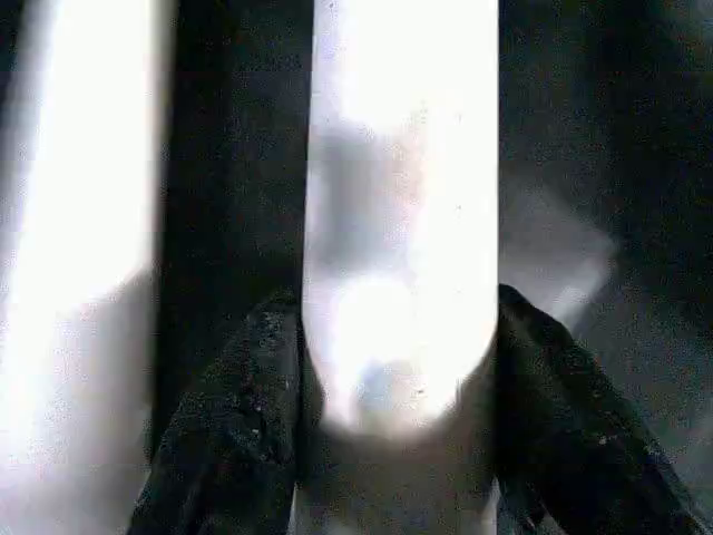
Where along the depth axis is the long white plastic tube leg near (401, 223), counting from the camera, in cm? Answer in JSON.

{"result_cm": 8.0}

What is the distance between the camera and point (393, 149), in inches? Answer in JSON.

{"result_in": 3.2}

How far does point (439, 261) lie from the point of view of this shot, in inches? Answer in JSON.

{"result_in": 3.1}

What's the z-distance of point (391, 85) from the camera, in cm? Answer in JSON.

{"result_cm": 8.3}

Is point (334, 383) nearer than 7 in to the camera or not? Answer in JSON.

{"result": true}

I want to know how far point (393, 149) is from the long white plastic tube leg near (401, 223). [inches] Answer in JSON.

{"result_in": 0.6}

